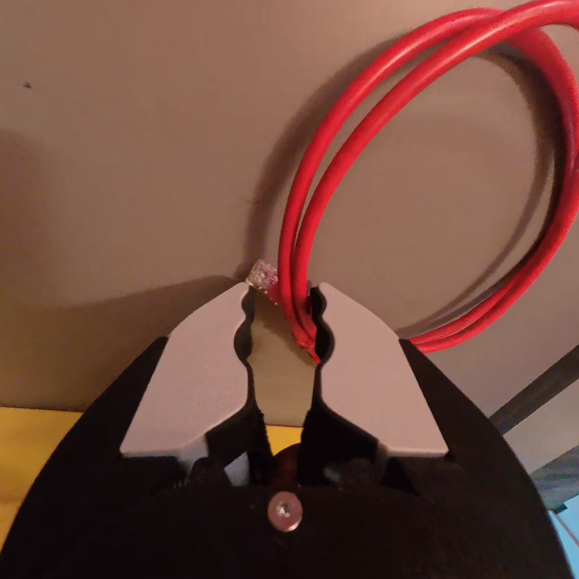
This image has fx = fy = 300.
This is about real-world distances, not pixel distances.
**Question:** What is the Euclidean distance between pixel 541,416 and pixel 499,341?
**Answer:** 6.3 in

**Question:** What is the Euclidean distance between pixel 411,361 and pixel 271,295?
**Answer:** 2.8 in

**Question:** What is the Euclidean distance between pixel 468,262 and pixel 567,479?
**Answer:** 169.9 in

